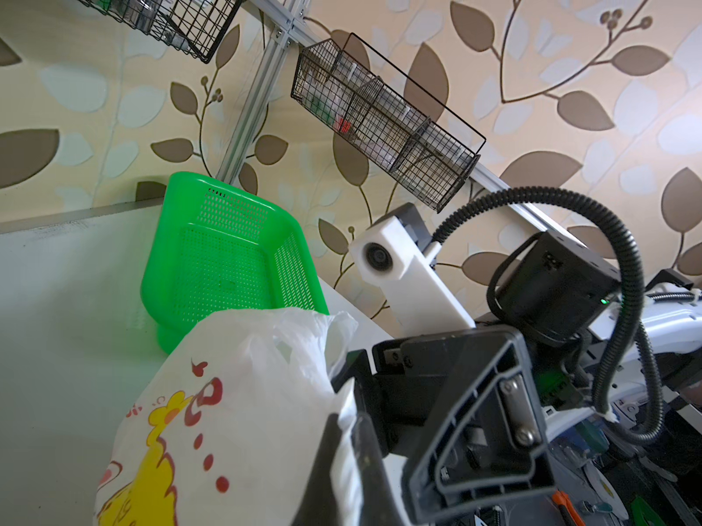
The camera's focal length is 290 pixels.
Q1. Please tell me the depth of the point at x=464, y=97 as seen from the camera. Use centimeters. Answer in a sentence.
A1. In camera coordinates, the point at x=464, y=97 has a depth of 61.2 cm.

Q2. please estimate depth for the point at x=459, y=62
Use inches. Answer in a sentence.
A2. In camera coordinates, the point at x=459, y=62 has a depth of 23.5 in.

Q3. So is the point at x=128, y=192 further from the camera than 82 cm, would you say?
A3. No

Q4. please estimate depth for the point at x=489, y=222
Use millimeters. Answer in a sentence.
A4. The point at x=489, y=222 is at a depth of 672 mm.

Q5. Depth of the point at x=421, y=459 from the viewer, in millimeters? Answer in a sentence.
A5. The z-distance from the camera to the point at x=421, y=459 is 116 mm.

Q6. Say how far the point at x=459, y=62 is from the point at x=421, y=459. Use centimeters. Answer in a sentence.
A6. The point at x=459, y=62 and the point at x=421, y=459 are 69.1 cm apart.

